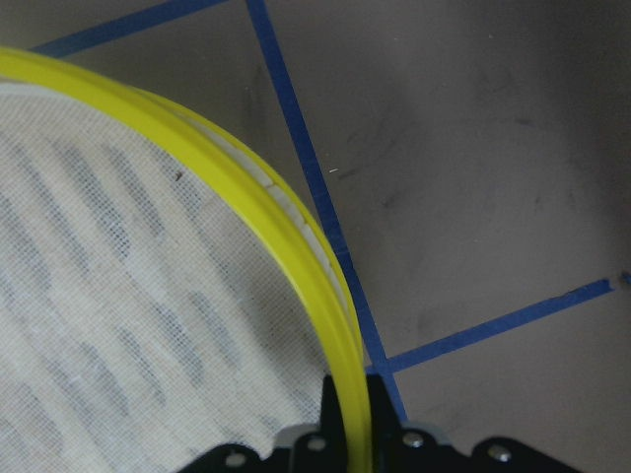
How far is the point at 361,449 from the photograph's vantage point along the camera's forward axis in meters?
0.130

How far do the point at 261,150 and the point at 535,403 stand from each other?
0.235 metres

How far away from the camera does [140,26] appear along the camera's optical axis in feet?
0.829

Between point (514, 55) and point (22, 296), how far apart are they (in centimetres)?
27.8

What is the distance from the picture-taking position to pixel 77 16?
250 millimetres

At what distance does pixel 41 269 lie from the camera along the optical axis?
16.4cm

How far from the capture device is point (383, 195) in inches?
10.70

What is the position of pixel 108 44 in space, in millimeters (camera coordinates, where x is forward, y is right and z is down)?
(252, -118, -105)

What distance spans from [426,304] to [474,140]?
104 mm

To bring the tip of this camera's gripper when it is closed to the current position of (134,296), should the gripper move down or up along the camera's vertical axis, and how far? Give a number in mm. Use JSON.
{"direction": "up", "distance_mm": 37}

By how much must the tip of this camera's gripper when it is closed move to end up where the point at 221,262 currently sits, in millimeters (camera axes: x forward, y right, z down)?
(1, -46, -50)

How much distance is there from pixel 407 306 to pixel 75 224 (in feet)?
0.623

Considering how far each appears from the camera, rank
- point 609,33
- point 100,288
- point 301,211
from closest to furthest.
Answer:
point 301,211 < point 100,288 < point 609,33

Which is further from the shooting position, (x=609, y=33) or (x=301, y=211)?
(x=609, y=33)

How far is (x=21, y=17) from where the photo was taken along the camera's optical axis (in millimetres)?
248

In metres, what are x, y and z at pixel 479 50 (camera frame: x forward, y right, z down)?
(0.268, 0.093, -0.108)

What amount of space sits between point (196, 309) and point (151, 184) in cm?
4.8

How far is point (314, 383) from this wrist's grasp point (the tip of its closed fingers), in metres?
0.015

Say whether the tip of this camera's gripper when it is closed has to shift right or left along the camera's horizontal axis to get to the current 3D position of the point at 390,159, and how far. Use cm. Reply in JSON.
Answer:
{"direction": "right", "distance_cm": 3.0}

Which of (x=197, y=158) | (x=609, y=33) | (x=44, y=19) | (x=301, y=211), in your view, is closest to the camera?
(x=197, y=158)

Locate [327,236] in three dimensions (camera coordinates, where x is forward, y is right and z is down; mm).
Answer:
(271, 4, 2)

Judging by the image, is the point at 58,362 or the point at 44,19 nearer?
the point at 58,362

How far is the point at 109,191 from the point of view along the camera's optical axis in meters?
0.156

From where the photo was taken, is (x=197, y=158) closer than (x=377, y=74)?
Yes

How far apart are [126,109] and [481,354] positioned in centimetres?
24.9

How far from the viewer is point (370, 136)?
0.268m

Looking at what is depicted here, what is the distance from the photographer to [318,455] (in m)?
0.107
